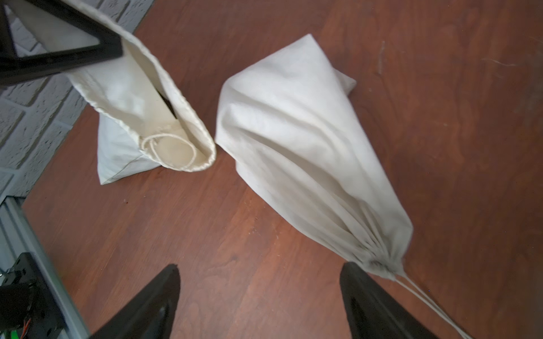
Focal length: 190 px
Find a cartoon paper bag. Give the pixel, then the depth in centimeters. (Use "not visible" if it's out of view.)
not visible

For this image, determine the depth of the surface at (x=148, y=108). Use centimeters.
17.6

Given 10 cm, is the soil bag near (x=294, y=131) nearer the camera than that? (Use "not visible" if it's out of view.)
no

